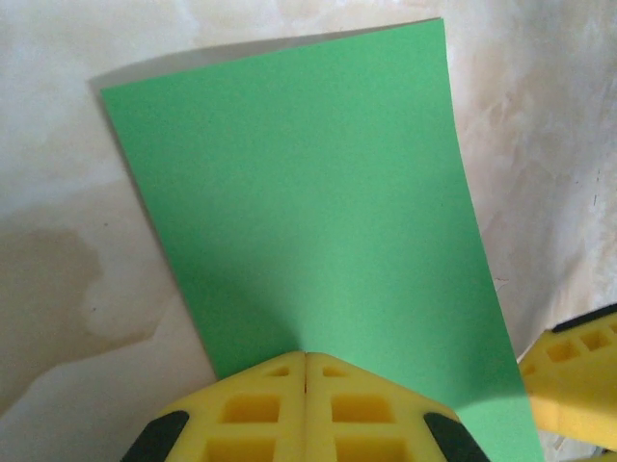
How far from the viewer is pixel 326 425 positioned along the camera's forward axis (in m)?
0.060

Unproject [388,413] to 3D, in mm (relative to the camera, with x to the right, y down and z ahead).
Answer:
(15, 32, 67)

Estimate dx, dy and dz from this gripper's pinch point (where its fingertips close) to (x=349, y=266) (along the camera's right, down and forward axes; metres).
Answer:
(0.011, -0.026, 0.005)

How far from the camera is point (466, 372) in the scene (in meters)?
0.137

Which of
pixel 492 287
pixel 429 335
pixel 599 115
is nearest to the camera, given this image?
pixel 429 335

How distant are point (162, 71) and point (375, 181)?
58 mm

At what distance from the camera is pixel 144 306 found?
70 millimetres

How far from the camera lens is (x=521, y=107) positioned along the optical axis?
146 millimetres

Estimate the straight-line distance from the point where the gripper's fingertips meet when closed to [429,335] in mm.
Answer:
51

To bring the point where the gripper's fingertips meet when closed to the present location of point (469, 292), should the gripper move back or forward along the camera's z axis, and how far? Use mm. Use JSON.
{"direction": "forward", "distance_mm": 42}

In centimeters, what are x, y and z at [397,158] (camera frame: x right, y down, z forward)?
(2.7, -2.1, 10.6)

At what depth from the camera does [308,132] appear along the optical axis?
0.087 metres

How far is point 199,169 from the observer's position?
0.238 ft

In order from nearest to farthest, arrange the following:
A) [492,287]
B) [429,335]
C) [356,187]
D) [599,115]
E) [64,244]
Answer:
[64,244] < [356,187] < [429,335] < [492,287] < [599,115]

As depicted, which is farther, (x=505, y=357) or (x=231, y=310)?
(x=505, y=357)

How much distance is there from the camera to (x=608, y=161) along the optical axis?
221 mm

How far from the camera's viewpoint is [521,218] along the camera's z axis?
0.160 m

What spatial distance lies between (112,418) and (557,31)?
0.205 m

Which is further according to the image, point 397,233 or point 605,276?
point 605,276

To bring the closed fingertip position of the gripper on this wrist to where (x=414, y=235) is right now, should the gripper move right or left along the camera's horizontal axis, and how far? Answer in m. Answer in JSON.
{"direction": "right", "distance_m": 0.033}

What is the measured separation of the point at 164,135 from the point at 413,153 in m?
0.070

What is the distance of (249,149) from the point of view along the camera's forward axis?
7.8 cm

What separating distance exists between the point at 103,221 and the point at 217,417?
38 millimetres

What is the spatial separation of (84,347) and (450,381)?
117 millimetres

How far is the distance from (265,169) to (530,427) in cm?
15.4

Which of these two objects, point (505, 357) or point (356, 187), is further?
point (505, 357)

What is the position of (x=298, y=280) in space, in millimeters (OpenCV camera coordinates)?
(-1, 11, 90)
